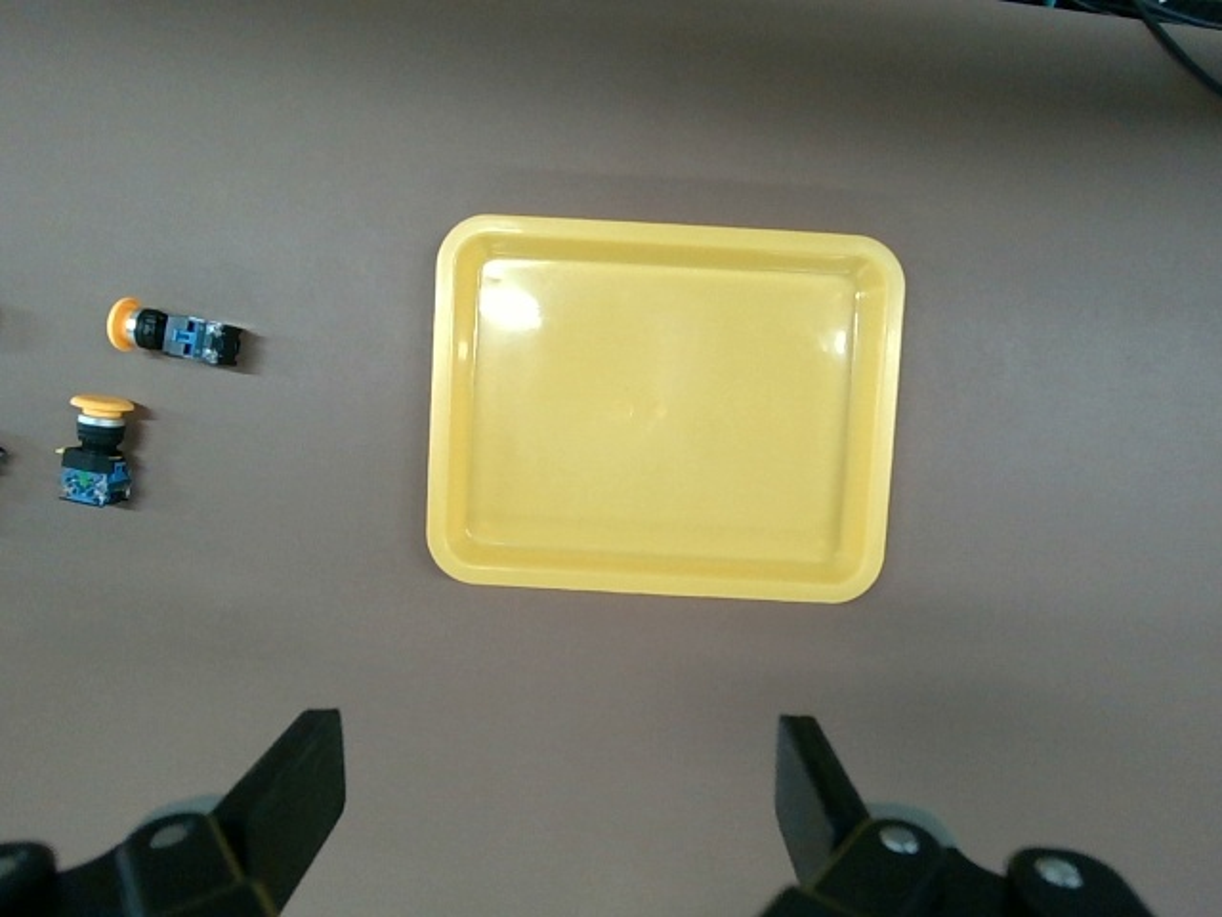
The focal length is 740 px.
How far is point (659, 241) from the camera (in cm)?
52.2
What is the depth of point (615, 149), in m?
0.54
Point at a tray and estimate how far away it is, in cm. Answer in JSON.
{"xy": [663, 400], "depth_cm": 55.5}
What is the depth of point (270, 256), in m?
0.55
